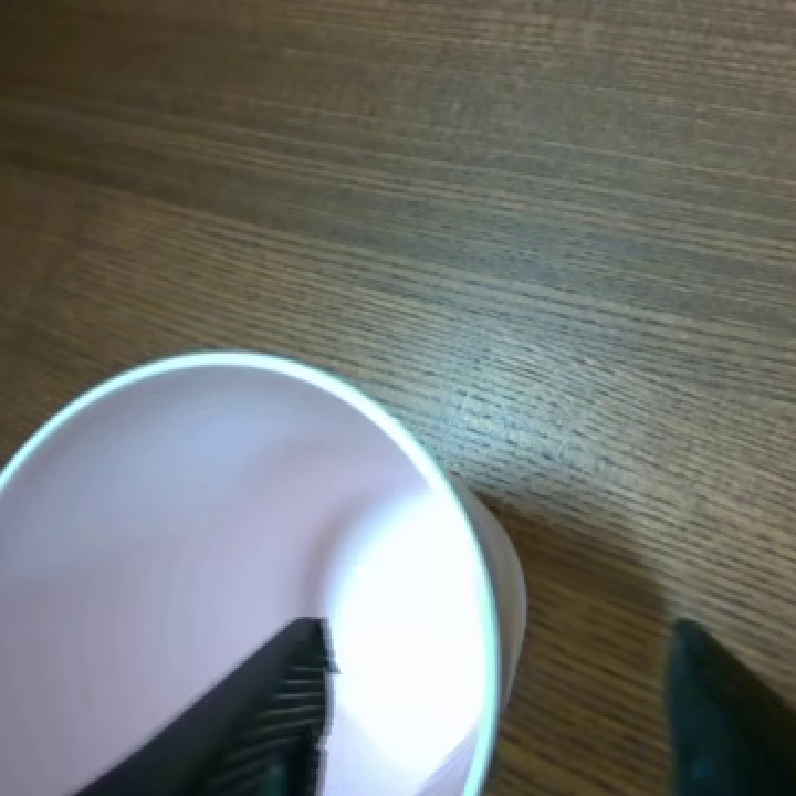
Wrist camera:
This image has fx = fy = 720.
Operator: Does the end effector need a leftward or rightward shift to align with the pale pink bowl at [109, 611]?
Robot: Left.
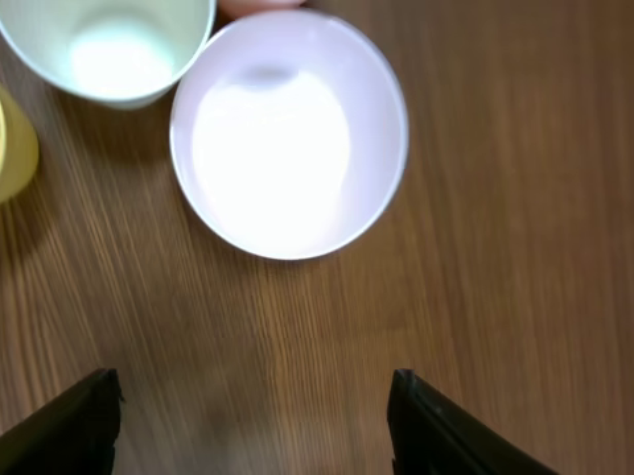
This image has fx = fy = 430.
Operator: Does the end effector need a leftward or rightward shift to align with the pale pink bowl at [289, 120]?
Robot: Right.
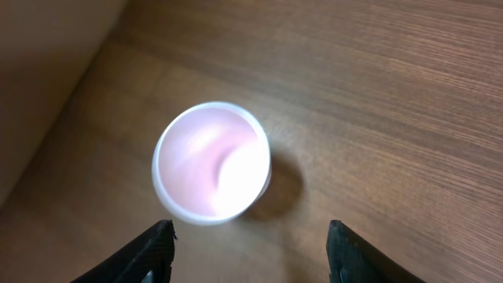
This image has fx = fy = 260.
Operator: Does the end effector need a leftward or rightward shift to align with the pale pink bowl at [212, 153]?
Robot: Left.
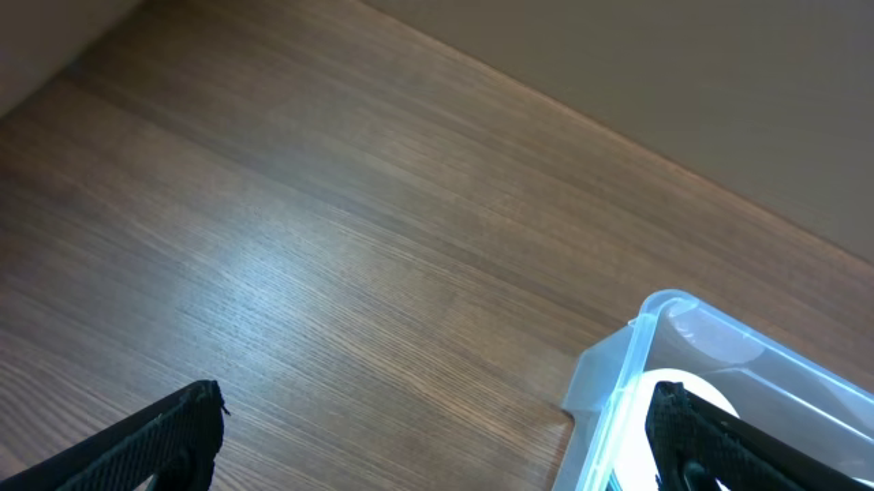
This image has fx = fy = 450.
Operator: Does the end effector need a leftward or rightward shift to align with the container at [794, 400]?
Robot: Right.
